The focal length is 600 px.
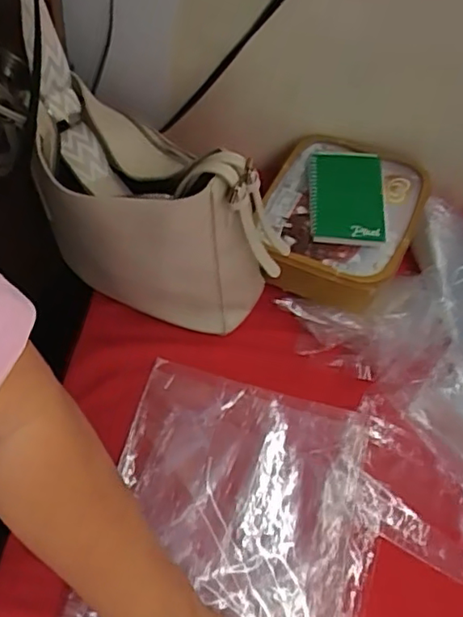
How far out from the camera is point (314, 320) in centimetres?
66.0

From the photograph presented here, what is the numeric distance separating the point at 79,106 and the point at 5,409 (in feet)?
1.168

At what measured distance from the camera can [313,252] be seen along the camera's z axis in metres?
0.645

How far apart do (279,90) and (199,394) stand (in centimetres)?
37.7

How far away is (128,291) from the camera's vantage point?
2.062 feet

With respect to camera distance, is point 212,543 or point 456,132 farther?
point 456,132

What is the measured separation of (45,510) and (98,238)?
0.855 ft

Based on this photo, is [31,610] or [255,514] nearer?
[31,610]

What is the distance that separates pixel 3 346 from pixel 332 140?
21.98 inches

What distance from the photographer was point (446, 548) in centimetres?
56.2

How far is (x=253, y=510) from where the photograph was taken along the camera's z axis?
1.835 ft

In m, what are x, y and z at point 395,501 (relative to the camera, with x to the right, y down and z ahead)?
(0.157, 0.186, 0.578)

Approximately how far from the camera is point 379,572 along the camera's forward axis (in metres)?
0.545

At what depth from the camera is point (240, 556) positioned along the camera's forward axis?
537mm

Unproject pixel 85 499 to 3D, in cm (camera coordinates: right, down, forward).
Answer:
(-9.4, 12.2, 37.8)

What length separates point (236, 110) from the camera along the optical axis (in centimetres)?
79.2

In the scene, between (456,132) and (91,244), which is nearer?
(91,244)

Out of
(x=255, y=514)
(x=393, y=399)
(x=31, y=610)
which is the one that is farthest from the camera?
(x=393, y=399)

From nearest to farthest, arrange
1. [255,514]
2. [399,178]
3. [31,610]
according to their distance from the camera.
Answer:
[31,610] < [255,514] < [399,178]

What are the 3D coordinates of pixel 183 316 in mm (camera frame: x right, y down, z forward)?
(-52, 8, 646)

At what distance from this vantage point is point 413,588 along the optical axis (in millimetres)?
543

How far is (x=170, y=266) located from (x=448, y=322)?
1.087ft

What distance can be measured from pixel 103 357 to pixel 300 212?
27.3 cm
